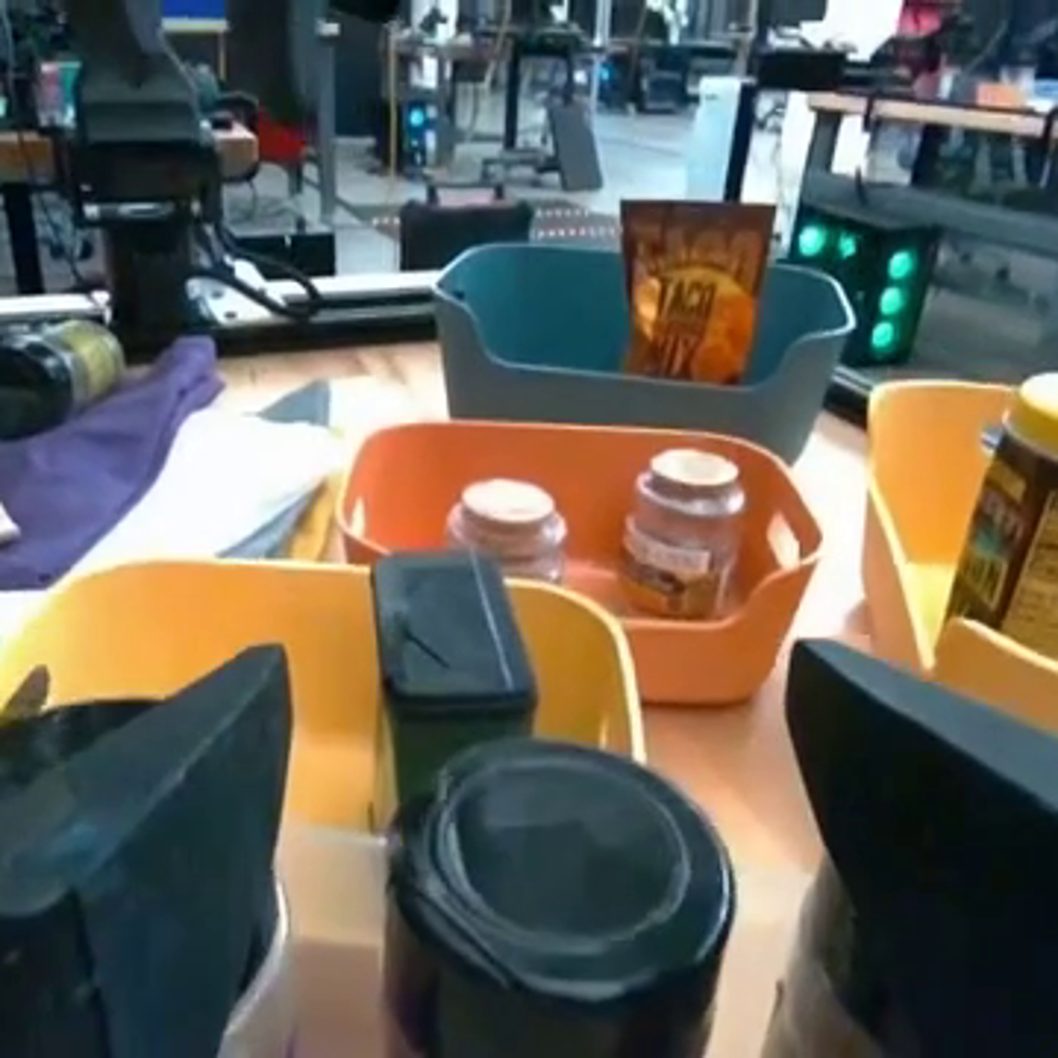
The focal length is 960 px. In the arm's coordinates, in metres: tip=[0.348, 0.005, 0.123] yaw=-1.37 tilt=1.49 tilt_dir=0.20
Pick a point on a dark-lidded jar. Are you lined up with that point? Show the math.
Dark-lidded jar: pixel (556, 856)
Where the gripper would land if lowered straight down: (533, 748)
Offset right in the picture ≈ 0.001 m
Offset up in the picture ≈ -0.015 m
Picture right, in the arm's axes = (cos(yaw), sin(yaw)) = (cos(-1.37), sin(-1.37)) = (0.199, -0.980)
Picture up, in the arm's axes = (-sin(yaw), cos(yaw)) = (0.980, 0.199)
Move = offset right * picture right + offset up * picture up = 0.001 * (0.199, -0.980) + (-0.015) * (0.980, 0.199) = (-0.015, -0.004) m
New position = tip + move = (0.348, 0.005) + (-0.015, -0.004) = (0.333, 0.001) m
Distance to move = sqrt((-0.015)^2 + (-0.004)^2) = 0.016 m
Lined up (within 0.02 m)? 0.016 < 0.02, so yes
